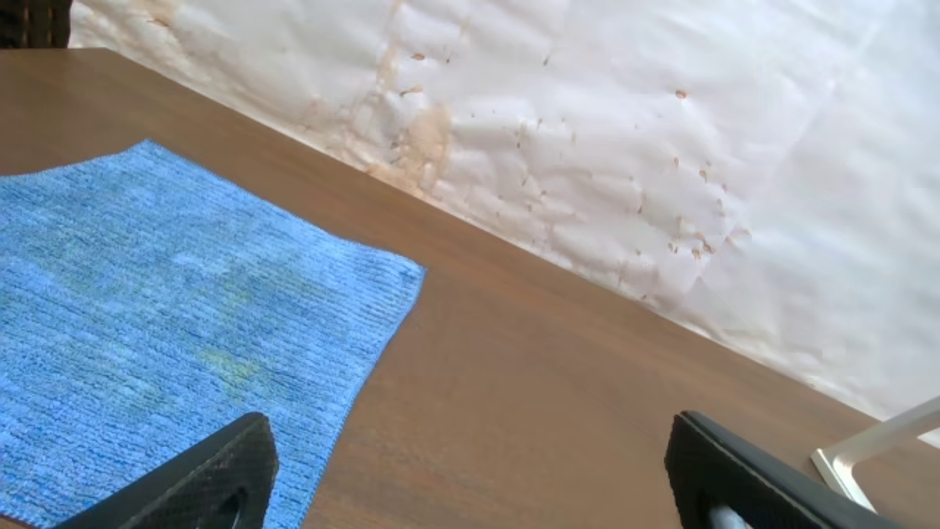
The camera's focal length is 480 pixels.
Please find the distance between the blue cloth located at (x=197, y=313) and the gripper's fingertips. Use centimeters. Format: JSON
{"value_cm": 27.9}
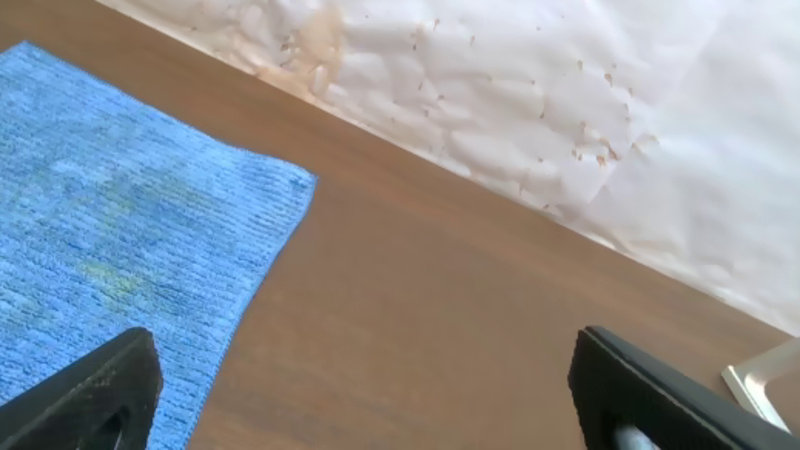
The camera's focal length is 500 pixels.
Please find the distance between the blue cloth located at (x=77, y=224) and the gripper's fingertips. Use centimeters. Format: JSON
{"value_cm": 27.9}
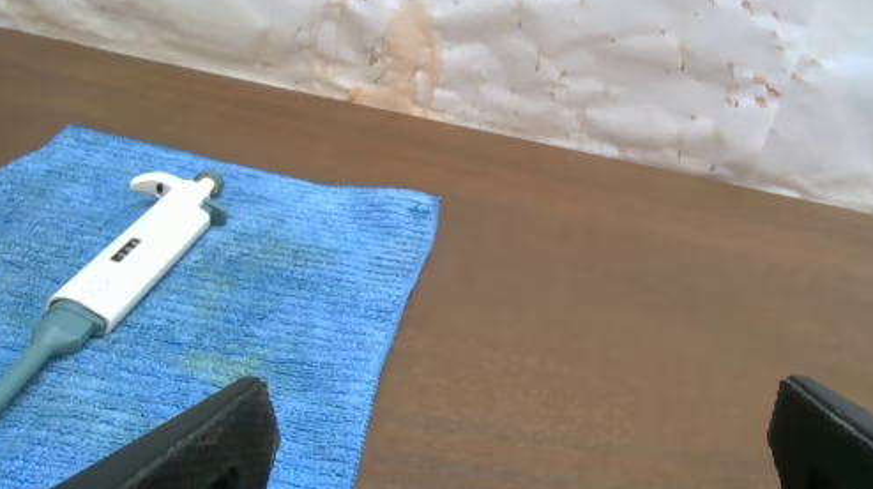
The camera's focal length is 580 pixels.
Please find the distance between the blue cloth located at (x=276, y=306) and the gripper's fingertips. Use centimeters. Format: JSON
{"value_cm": 27.5}
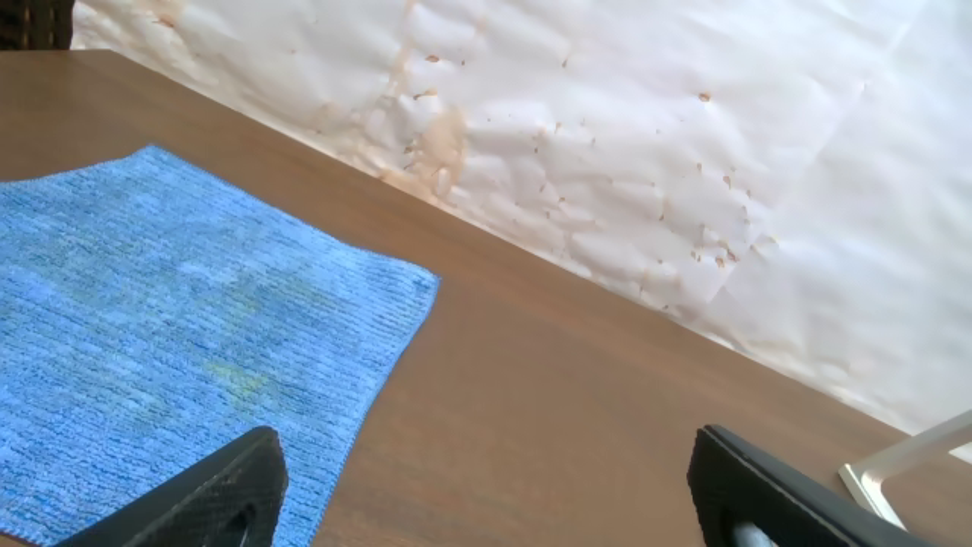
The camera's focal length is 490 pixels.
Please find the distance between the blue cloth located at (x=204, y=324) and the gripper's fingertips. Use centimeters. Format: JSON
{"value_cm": 27.9}
